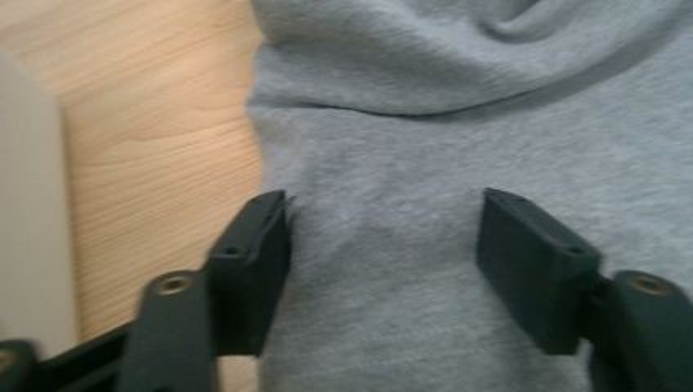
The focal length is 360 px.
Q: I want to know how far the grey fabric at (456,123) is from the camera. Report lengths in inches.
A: 5.0 inches
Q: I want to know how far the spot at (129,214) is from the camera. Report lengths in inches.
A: 5.3 inches
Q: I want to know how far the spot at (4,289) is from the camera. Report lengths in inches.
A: 3.7 inches
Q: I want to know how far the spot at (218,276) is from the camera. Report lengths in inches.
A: 2.6 inches
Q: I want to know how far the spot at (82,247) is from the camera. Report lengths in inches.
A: 5.1 inches
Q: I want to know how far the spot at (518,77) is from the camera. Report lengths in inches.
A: 4.6 inches
